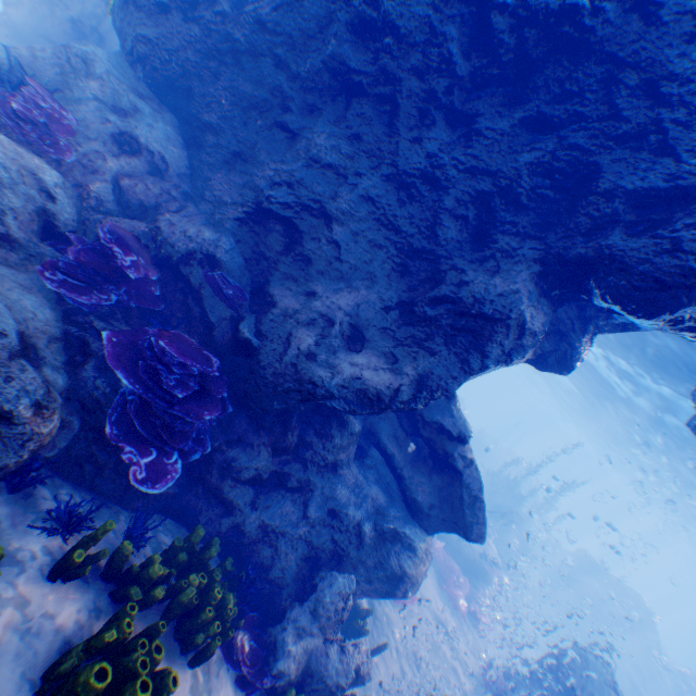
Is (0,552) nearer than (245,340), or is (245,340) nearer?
(0,552)

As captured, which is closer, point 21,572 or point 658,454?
point 21,572

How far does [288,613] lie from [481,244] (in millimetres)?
6902

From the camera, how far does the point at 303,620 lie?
551 centimetres

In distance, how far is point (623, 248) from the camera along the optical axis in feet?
15.6

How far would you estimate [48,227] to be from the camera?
5.19 m

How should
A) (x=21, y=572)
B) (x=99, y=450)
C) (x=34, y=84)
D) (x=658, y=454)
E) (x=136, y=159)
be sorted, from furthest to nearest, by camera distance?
(x=658, y=454)
(x=136, y=159)
(x=34, y=84)
(x=99, y=450)
(x=21, y=572)

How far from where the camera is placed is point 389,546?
6770mm

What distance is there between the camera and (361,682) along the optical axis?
5898 millimetres

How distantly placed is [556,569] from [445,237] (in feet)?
116

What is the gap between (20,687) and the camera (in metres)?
2.84

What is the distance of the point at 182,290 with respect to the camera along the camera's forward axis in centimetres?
650

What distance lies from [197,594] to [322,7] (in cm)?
914

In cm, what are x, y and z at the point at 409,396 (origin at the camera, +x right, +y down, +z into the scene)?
(99, 78, 562)

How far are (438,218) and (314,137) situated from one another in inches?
109

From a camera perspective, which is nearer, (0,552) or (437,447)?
(0,552)

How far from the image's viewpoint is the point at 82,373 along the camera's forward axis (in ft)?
15.2

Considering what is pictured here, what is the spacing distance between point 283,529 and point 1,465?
4166 millimetres

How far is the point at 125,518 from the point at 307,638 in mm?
3351

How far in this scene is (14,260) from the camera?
15.1ft

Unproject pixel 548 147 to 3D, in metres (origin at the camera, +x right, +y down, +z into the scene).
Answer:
(3.21, -3.21, 5.57)

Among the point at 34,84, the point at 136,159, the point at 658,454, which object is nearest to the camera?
the point at 34,84

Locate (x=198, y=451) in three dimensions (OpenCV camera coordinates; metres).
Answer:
(-2.27, 1.58, 5.29)
